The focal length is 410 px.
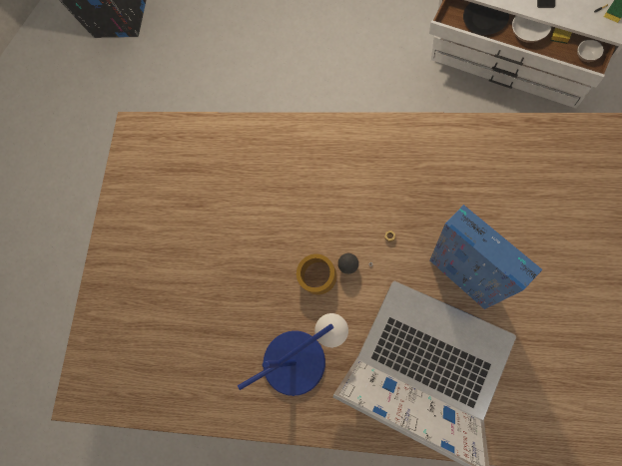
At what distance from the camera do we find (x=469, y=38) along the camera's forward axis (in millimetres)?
1755

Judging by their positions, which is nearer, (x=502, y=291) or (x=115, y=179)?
(x=502, y=291)

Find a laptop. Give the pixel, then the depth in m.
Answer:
(429,374), 0.940 m

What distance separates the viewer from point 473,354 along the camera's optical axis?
0.934 m

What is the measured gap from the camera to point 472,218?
73.7cm

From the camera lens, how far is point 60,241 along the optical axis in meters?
2.304

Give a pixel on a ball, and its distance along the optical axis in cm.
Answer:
(347, 263), 101.5 cm

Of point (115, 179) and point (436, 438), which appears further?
point (115, 179)

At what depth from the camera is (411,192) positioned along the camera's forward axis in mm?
1095

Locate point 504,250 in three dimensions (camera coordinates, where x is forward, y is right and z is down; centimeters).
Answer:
(70.9, 34.9, 3.3)

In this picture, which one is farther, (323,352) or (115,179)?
(115,179)

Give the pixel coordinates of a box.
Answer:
(481,259)

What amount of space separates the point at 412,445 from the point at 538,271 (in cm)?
51.3

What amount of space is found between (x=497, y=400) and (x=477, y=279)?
1.027ft

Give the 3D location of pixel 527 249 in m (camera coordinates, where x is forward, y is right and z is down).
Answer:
(0.993, 0.549, 0.043)

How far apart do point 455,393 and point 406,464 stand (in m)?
0.973

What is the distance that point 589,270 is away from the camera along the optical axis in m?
0.950

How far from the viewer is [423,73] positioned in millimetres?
2199

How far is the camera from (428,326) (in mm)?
973

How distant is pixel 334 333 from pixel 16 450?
2.047 meters
